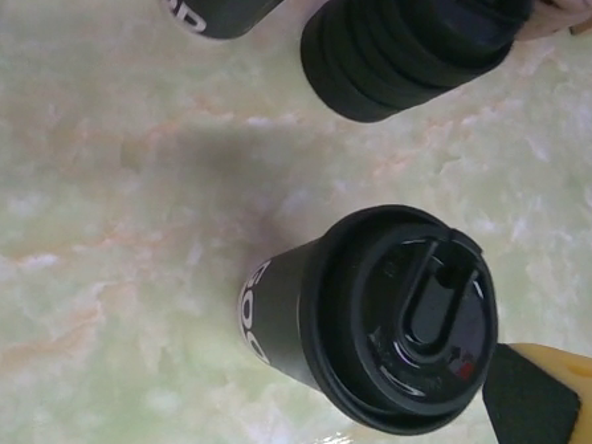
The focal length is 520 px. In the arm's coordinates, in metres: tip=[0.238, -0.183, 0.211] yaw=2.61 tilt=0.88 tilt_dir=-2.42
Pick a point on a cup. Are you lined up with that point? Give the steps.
Cup: at (374, 314)
Where the gripper would land if it went straight down: (100, 333)
Offset right in the picture ~ 0.083 m
Offset up in the picture ~ 0.008 m
Picture right, in the arm's axes = (cos(yaw), sin(yaw)) = (cos(2.61), sin(2.61)) = (-0.862, 0.507)
Picture up, in the arm's axes = (-sin(yaw), cos(yaw)) = (-0.507, -0.862)
Move = offset right * picture right + offset up * picture up = 0.083 * (-0.862, 0.507) + 0.008 * (-0.507, -0.862) = (-0.076, 0.035) m
New position = tip + move = (0.238, -0.183) + (-0.076, 0.035) = (0.162, -0.148) m
Distance to move = sqrt((-0.076)**2 + 0.035**2) = 0.084 m
Lined up (within 0.02 m)? 0.084 >= 0.02, so no
